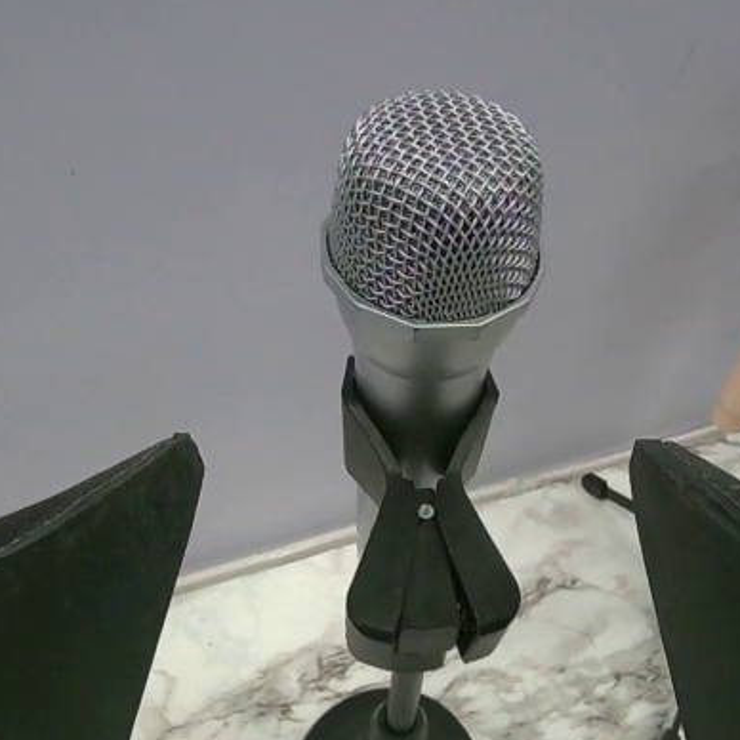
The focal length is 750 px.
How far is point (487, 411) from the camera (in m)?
0.201
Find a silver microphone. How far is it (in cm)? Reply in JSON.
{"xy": [431, 229], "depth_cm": 13.8}
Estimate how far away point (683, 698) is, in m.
0.119
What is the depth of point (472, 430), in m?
0.198
